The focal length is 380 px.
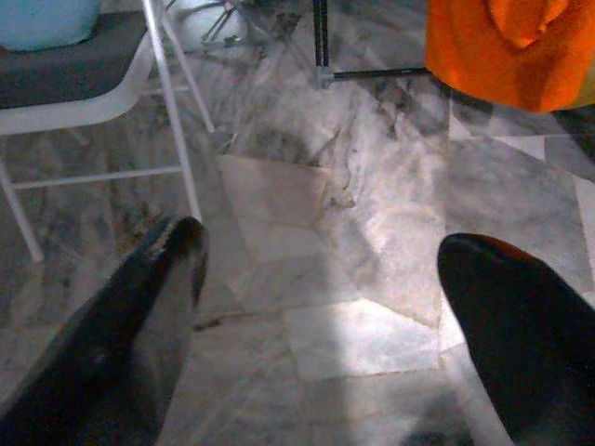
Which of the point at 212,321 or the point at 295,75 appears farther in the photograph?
the point at 295,75

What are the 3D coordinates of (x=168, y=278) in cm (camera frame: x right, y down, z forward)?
(-2.5, 1.1, 7.1)

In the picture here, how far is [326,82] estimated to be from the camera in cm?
114.9

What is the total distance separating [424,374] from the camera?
2.221ft

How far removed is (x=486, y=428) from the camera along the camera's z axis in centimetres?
62.3

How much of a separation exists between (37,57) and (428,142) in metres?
0.87

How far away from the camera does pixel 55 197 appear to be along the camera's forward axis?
37.29 inches

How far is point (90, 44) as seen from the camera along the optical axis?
65.9 centimetres

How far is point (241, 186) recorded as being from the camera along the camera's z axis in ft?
3.11

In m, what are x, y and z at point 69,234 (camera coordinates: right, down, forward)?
(-0.545, 0.031, 0.879)

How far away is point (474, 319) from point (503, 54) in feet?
2.44

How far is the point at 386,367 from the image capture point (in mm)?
686

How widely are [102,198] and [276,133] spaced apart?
484 mm

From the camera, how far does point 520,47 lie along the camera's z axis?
25.32 inches

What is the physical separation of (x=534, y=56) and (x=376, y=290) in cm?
50.4

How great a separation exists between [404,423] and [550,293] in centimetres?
66.9

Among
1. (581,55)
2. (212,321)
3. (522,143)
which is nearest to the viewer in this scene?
(581,55)

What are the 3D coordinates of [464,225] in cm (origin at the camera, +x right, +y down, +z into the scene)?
(36.7, 0.8, 84.0)

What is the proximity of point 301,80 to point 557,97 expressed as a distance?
2.448ft

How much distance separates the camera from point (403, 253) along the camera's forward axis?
0.81 m

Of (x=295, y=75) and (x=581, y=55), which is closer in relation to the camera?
(x=581, y=55)

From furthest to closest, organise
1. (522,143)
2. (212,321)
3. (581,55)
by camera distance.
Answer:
(522,143), (212,321), (581,55)
